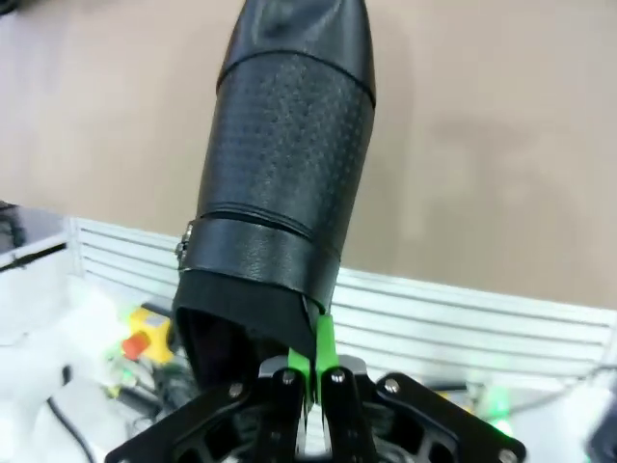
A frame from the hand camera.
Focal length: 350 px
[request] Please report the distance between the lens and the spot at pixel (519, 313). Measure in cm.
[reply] About 40 centimetres
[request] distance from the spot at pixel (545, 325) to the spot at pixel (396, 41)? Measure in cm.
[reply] About 40 centimetres
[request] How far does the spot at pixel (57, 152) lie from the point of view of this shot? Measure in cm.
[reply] About 39 centimetres
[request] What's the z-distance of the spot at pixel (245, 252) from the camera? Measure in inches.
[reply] About 5 inches
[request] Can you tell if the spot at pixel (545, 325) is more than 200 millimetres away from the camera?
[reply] Yes
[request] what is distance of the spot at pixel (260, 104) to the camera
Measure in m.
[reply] About 0.13 metres
